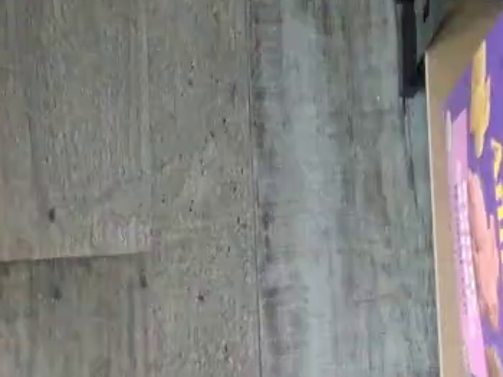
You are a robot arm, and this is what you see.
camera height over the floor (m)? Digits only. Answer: 0.478
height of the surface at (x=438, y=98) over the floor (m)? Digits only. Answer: 0.073
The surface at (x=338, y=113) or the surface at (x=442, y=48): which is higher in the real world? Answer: surface at (x=442, y=48)
